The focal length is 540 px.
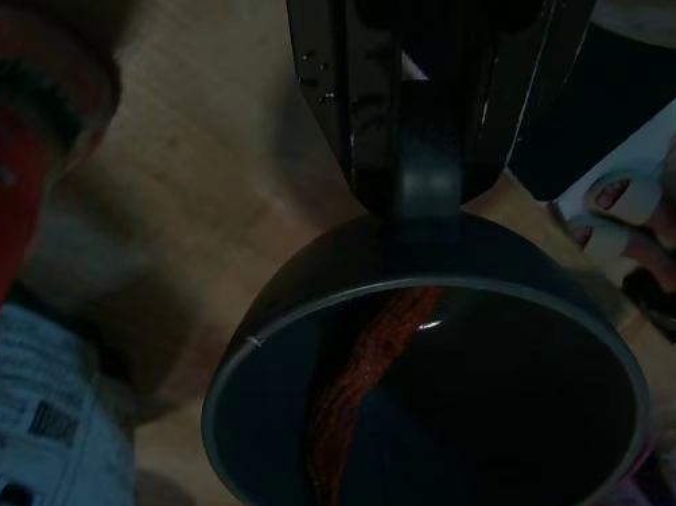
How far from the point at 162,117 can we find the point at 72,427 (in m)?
0.107

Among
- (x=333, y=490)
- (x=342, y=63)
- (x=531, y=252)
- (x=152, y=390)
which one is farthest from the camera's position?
(x=152, y=390)

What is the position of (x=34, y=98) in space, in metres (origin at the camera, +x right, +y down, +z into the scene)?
(-0.073, -0.037, 0.133)

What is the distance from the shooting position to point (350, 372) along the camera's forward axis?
0.501 ft

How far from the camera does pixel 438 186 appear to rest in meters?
0.086

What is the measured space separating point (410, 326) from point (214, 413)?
0.194 feet

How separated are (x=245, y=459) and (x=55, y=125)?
0.312 feet

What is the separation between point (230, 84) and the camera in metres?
0.163

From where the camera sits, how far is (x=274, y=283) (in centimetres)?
10.7

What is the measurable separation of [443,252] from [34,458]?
0.148 metres

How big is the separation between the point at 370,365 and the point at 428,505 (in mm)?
46

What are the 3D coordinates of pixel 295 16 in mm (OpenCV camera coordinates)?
(-5, -29, 65)

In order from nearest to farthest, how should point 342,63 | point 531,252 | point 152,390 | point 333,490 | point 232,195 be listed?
point 342,63
point 531,252
point 333,490
point 232,195
point 152,390

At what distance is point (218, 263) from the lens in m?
0.205

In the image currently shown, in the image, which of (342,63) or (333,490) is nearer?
(342,63)

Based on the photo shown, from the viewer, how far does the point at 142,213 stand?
0.186m

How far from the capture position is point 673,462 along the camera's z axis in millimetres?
376

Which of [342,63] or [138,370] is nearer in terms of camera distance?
[342,63]

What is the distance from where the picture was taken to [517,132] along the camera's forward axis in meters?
0.076

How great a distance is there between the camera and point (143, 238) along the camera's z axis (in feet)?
0.631

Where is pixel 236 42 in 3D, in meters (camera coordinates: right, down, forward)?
(-0.029, -0.061, 0.156)

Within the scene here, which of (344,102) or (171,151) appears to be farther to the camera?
(171,151)

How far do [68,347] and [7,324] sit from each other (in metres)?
0.021
